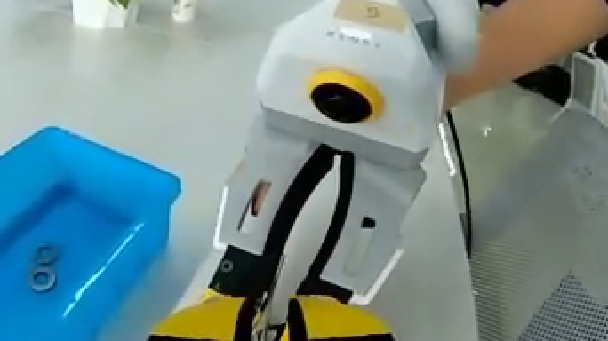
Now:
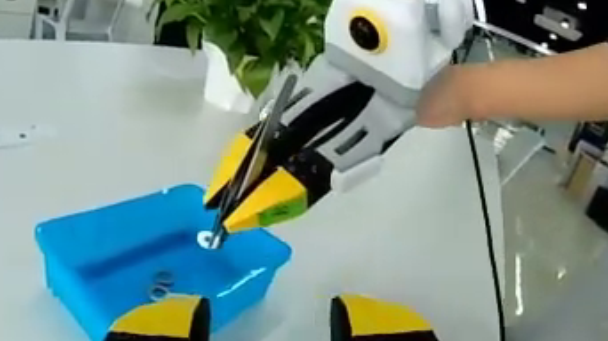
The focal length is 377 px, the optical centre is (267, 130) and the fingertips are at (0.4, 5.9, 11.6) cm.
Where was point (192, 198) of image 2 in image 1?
[57, 142]
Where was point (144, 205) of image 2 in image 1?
[3, 169]
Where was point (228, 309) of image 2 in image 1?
[130, 270]
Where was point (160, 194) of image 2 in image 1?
[15, 150]
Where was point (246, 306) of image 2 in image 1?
[151, 260]
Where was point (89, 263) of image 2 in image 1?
out of view
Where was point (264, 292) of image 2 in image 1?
[164, 238]
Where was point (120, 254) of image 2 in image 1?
out of view
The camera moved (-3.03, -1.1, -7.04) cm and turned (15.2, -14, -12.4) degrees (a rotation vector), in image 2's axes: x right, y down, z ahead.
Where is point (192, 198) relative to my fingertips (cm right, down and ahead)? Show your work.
Same point in image 1: (57, 142)
Lens distortion: too large to triangulate
Estimated depth: about 34.5 cm
Right of the camera: about -7.0 cm
Down from the camera: about 6.3 cm
Offset = (right, down, depth) - fingertips = (-7.0, 6.3, 34.5) - (0.4, 5.9, 11.6) = (-7.4, 0.4, 22.9) cm
If I closed now, would that point be between the fingertips? no
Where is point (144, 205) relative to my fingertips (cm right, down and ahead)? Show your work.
Same point in image 1: (3, 169)
Lens distortion: too large to triangulate
Estimated depth: about 30.3 cm
Right of the camera: about -10.3 cm
Down from the camera: about 6.3 cm
Offset = (right, down, depth) - fingertips = (-10.3, 6.3, 30.3) - (0.4, 5.9, 11.6) = (-10.7, 0.4, 18.7) cm
If I closed now, would that point be between the fingertips? no
